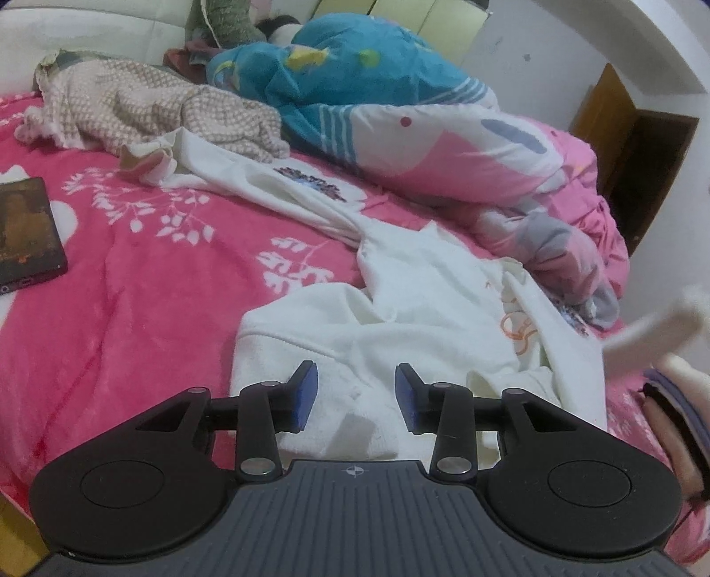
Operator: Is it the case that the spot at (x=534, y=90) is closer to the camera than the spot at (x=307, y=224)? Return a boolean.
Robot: false
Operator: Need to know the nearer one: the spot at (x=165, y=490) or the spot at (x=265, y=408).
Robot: The spot at (x=165, y=490) is in front.
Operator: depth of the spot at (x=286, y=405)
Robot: Roughly 9.3 cm from the viewpoint.
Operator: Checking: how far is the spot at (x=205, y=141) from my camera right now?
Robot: I'd say 35.9 cm.
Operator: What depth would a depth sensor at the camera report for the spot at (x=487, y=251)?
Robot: The depth is 67.9 cm.
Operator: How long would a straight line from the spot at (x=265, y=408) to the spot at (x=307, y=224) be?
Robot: About 32.7 cm, straight-line.
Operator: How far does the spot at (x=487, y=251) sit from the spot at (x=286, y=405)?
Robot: Best guess: 67.2 cm.
